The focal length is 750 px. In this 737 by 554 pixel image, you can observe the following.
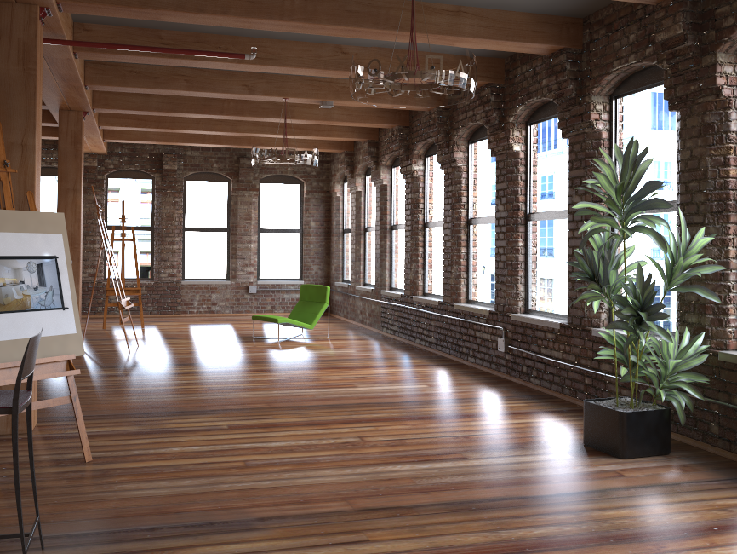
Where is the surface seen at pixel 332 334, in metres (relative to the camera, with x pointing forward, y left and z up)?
(11.91, 0.57, -0.90)

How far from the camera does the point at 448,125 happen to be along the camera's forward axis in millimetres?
9399

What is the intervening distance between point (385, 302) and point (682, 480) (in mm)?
7486

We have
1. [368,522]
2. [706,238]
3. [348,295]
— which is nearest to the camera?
[368,522]

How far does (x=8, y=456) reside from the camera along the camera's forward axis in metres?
4.81

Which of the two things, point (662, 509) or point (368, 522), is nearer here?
point (368, 522)

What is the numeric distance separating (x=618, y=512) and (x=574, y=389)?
9.57 feet

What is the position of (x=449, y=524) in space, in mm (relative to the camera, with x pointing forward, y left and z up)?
(3781, -397, -1210)

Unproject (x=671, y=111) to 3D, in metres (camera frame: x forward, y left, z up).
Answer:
(5.59, -2.24, 1.23)

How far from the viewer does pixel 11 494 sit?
4.08 meters

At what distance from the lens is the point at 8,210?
15.1 feet

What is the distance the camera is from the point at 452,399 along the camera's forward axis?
6903mm

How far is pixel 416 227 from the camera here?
425 inches

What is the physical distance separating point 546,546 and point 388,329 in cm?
832

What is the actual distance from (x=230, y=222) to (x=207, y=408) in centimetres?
907

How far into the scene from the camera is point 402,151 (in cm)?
1078

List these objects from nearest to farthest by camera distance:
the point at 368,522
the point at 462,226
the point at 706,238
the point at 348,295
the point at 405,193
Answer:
the point at 368,522
the point at 706,238
the point at 462,226
the point at 405,193
the point at 348,295

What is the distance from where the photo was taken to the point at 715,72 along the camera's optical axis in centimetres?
509

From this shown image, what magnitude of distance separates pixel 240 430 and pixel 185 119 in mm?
6931

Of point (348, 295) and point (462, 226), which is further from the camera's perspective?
point (348, 295)

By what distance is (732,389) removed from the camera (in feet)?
16.6

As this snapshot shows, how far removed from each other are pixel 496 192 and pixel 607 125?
189cm

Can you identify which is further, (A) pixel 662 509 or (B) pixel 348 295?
(B) pixel 348 295
